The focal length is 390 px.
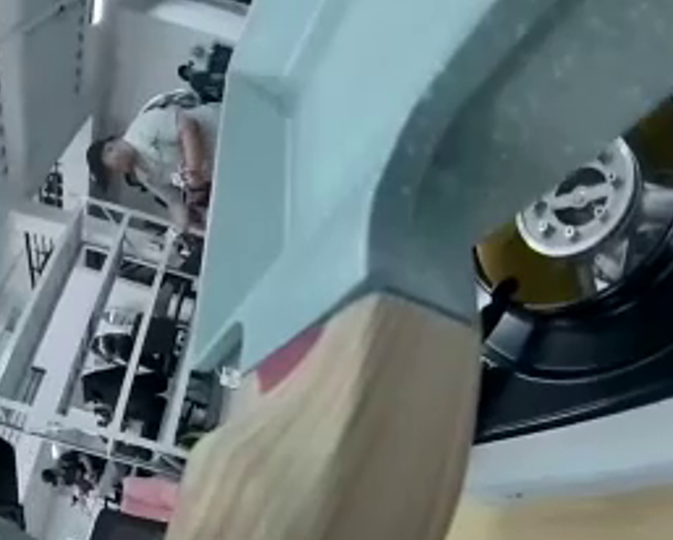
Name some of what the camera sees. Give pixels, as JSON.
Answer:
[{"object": "burner", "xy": [572, 211]}]

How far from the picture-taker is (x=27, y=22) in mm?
2642

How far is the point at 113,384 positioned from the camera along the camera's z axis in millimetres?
2952

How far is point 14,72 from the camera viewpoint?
2604mm

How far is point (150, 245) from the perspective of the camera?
3.520 metres

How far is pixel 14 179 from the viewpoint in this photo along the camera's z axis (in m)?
3.276

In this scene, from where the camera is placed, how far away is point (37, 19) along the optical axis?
9.127 feet

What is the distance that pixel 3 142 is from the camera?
9.791ft

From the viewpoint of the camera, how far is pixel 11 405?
1736 millimetres
